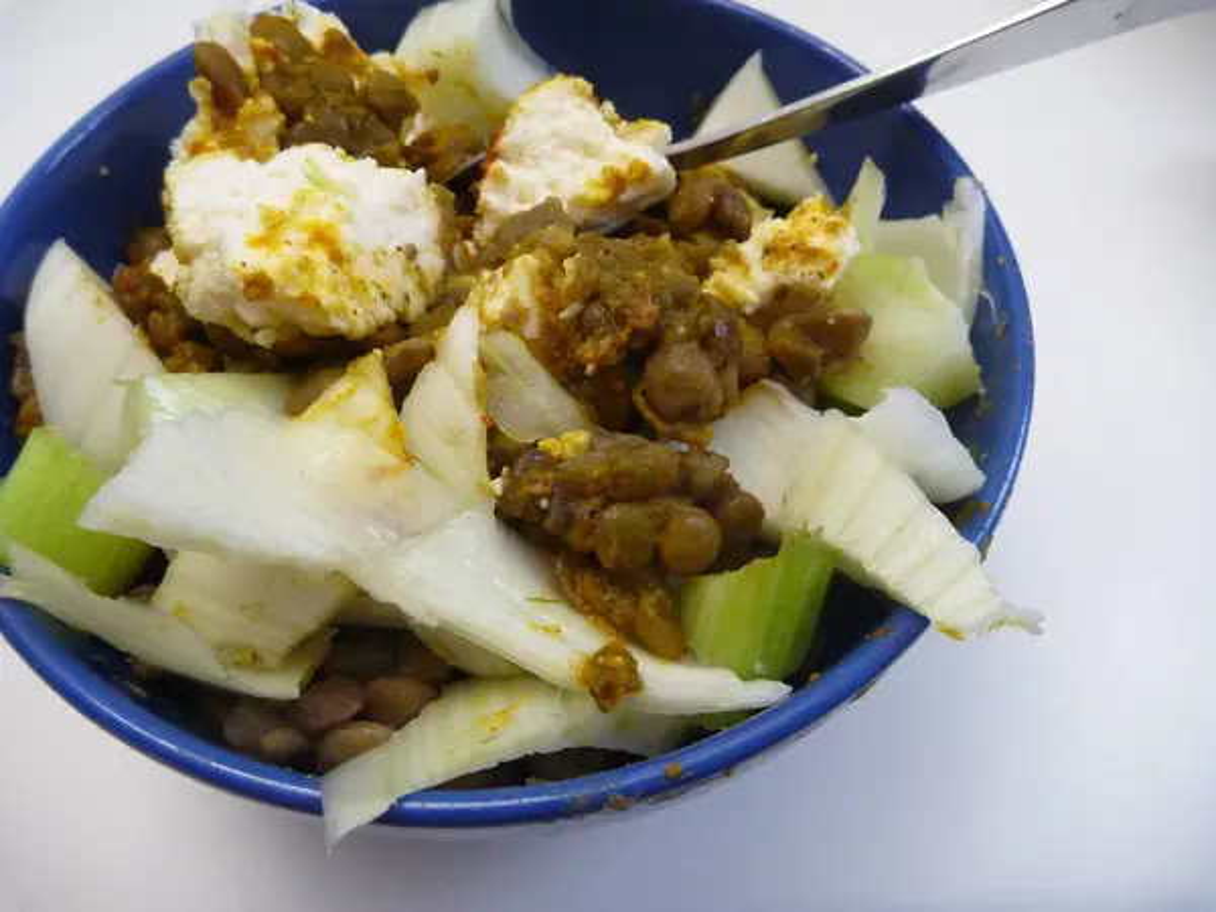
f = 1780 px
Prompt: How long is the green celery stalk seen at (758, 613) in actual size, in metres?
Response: I'd say 0.023 m.

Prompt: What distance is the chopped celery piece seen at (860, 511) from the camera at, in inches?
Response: Looks like 7.8 in.

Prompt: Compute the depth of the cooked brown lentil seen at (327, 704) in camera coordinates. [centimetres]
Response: 19.5 cm, roughly.

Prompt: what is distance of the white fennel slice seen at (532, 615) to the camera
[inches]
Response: The camera is 7.5 in from the white fennel slice seen at (532, 615).

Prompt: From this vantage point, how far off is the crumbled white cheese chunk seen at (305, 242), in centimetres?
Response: It's about 20.8 cm away.

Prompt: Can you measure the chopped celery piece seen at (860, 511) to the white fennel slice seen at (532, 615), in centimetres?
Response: 3.8 cm or so.

